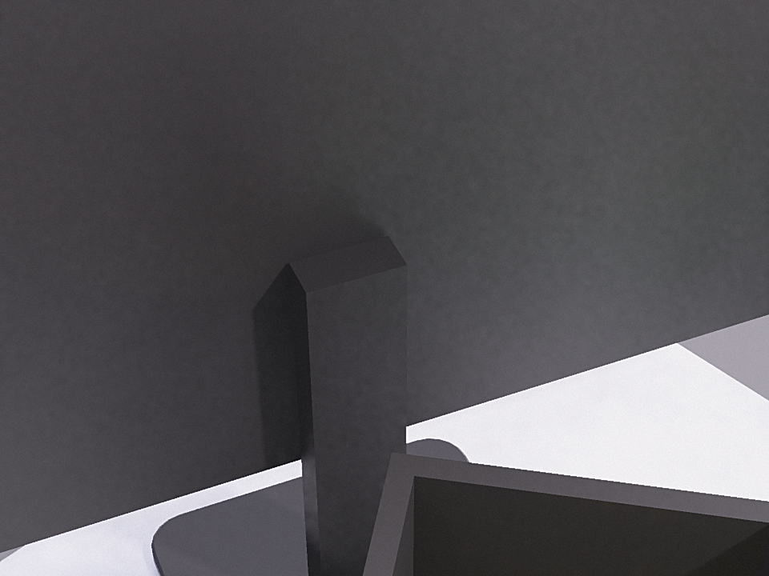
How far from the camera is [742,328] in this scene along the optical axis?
221.6 centimetres

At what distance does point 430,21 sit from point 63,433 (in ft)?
0.940

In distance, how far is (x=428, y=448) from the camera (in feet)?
3.521

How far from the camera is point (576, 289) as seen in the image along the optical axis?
909mm

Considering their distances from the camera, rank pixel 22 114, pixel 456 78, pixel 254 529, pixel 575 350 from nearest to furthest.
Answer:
pixel 22 114 < pixel 456 78 < pixel 575 350 < pixel 254 529

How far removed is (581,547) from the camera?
791mm

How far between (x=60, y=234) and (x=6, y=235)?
2.6 cm

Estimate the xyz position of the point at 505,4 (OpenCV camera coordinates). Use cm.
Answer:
(5.8, -13.6, 75.7)

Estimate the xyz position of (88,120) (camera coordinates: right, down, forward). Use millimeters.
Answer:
(-132, -75, 706)

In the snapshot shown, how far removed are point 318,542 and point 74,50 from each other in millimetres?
361

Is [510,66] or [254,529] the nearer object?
[510,66]

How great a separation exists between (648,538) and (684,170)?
21.9cm

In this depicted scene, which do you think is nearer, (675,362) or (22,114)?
(22,114)

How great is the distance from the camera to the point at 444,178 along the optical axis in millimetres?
813

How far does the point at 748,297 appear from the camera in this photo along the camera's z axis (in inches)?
38.49

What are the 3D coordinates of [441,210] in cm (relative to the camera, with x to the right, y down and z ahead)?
(3.0, -4.1, 82.7)

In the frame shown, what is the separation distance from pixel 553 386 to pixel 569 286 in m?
0.236

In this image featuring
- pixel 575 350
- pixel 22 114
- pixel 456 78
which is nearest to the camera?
pixel 22 114

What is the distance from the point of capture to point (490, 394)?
939mm

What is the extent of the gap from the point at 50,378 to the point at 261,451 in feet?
0.479

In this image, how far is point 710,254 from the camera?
3.075 ft

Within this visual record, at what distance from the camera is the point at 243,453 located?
34.88 inches
